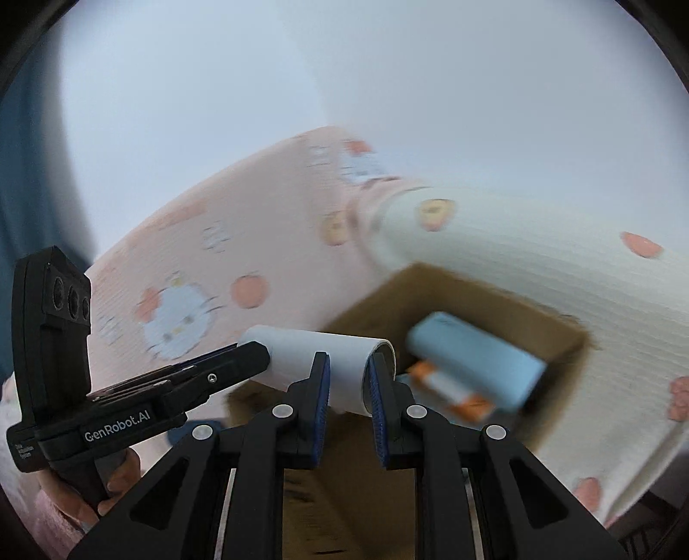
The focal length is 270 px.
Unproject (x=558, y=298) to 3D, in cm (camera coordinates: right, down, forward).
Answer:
(19.4, 0.9, 18.5)

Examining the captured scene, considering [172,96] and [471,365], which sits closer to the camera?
[471,365]

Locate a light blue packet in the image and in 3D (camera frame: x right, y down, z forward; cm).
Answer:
(478, 357), at (12.6, 6.5, 22.4)

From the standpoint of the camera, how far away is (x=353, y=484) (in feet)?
0.880

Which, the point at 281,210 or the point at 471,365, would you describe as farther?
the point at 281,210

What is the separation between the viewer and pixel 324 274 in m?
0.483

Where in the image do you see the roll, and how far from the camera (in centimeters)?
[349,364], 12.3 centimeters

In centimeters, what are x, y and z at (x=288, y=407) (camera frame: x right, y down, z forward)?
(-1.9, 3.9, 8.1)

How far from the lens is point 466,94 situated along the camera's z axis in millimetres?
241

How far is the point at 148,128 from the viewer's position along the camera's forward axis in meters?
0.334

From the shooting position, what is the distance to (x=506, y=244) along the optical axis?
0.226 m

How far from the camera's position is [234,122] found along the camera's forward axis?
1.363 feet

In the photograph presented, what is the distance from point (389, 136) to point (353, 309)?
316 millimetres

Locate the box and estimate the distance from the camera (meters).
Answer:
(508, 301), 0.212 meters

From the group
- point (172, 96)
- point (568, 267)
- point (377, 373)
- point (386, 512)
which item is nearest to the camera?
point (377, 373)

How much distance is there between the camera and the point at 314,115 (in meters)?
0.479

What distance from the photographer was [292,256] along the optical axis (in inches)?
18.36

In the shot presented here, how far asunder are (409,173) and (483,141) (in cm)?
15.7

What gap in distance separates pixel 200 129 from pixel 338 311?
0.455m

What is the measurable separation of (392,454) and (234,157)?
522 millimetres
